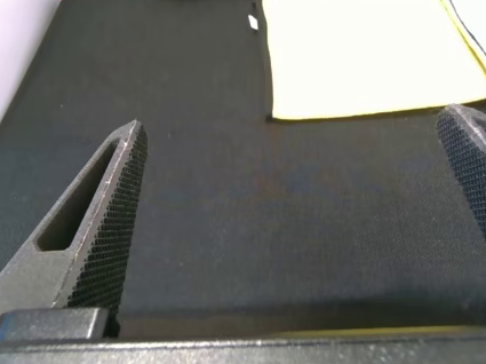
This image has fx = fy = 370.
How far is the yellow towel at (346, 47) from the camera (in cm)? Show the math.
Physical size ≈ 25.0 cm
Edge pixels: (270, 56), (461, 34)
Size in pixels = √((461 - 270)² + (56 - 34)²) = 192 px
Distance from the camera = focal length × physical size / size in pixels = 370 × 25.0 / 192 = 48.2 cm
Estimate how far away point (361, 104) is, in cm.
41.0
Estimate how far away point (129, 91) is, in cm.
45.5
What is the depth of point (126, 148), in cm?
11.1
